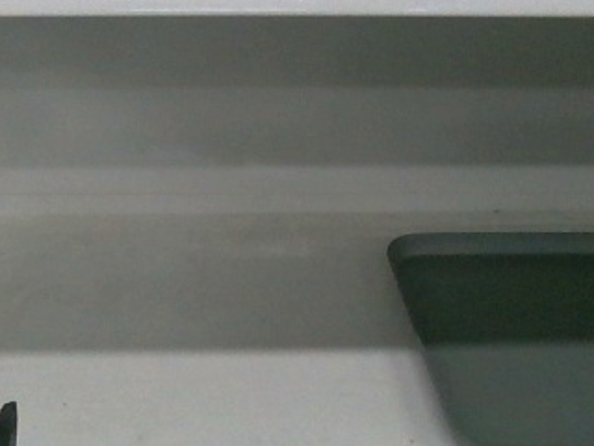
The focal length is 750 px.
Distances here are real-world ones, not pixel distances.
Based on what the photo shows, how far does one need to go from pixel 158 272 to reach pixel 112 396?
0.508 feet

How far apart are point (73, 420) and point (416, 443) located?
0.207 meters

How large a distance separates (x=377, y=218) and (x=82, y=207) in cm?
27.0

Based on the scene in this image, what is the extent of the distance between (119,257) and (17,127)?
0.145 m

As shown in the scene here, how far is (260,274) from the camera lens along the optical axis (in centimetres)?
60.5

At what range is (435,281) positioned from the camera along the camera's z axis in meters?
0.602

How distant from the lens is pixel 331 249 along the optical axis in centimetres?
64.1

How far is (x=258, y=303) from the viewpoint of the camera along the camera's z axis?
56.7cm

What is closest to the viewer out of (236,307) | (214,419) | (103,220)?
(214,419)

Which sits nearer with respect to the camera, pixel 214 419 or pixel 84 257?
pixel 214 419

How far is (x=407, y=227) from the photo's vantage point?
0.679 meters

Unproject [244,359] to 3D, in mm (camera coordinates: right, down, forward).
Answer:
(-36, 93, 506)

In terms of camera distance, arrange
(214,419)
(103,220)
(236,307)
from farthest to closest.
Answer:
1. (103,220)
2. (236,307)
3. (214,419)

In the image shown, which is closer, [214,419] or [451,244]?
[214,419]

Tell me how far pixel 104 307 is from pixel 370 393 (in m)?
0.212

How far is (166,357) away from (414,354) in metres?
0.170

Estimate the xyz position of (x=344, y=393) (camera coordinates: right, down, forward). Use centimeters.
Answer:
(3.0, 10.9, 47.9)

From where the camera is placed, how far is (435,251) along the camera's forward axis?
637 millimetres

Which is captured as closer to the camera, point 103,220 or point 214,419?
point 214,419

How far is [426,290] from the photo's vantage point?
588 mm

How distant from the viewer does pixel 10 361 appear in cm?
49.5

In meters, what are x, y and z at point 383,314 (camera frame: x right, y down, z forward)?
(0.063, 0.068, 0.559)

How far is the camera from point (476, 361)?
0.510 meters
